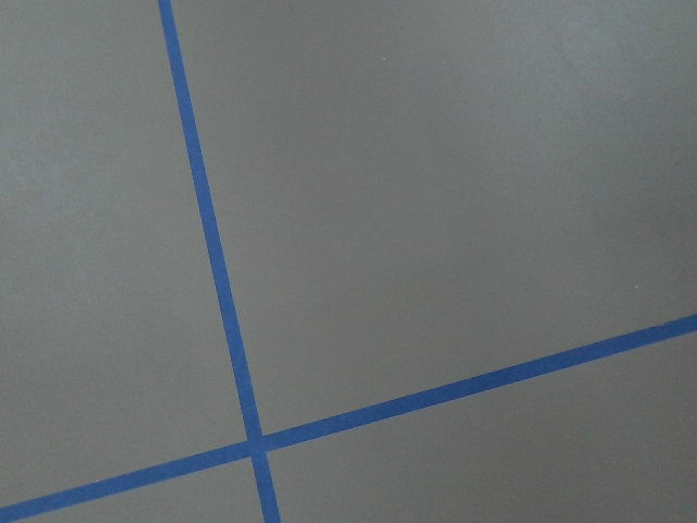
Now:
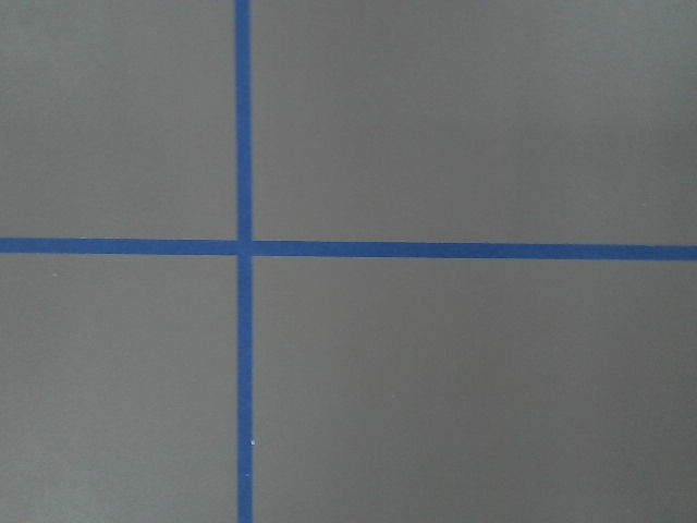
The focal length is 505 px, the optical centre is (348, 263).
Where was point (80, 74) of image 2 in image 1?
[71, 323]
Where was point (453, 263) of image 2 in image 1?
[469, 401]
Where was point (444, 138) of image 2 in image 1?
[420, 282]
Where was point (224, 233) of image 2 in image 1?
[234, 437]
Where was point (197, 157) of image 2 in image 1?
[192, 368]
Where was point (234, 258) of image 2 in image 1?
[249, 460]
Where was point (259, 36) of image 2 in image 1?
[226, 242]
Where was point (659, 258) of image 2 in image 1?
[674, 335]
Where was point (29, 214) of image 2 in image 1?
[42, 471]
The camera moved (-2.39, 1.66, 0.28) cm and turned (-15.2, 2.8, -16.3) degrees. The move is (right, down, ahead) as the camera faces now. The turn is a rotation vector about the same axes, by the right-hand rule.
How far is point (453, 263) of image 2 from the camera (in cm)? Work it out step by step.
Match in image 1: (469, 401)
Lens distortion: small
With the camera's turn undone = (469, 401) rotated by (15.2, -2.8, 16.3) degrees = (416, 288)
Parallax in x = 416 − 453 = -37 px
Pixels from centre = 416 − 348 = 68 px
Depth = (focal length × move right − pixels from centre × move ahead) ÷ parallax = (505 × (-2.39) − 68 × 0.28) ÷ (-37) = (-1206.95 − 19.04) ÷ (-37) = -1225.99 ÷ (-37) = 33.1 cm
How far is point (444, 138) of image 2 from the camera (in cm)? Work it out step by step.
Match in image 1: (420, 282)
Lens distortion: small
With the camera's turn undone = (420, 282) rotated by (15.2, -2.8, 16.3) degrees = (407, 165)
Parallax in x = 407 − 444 = -37 px
Pixels from centre = 407 − 348 = 59 px
Depth = (focal length × move right − pixels from centre × move ahead) ÷ parallax = (505 × (-2.39) − 59 × 0.28) ÷ (-37) = (-1206.95 − 16.52) ÷ (-37) = -1223.47 ÷ (-37) = 33.1 cm
